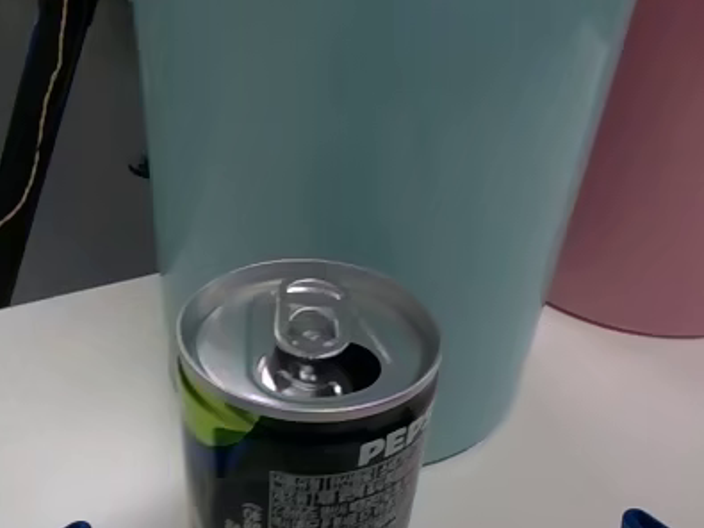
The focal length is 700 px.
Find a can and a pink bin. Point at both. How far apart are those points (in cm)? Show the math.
Can: at (305, 420), depth ≈ 11.9 cm
Pink bin: at (688, 186), depth ≈ 29.3 cm
Gap in the image plane ≈ 16.6 cm
Depth gap = 29.3 − 11.9 = 17.4 cm
Distance = √(gap in the image plane² + depth gap²) = √(16.6² + 17.4²) = 24.0 cm
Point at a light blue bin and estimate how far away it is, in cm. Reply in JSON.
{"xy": [425, 27], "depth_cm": 15.7}
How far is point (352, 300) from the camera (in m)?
0.148
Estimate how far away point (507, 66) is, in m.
0.168
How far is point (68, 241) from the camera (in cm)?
213.8
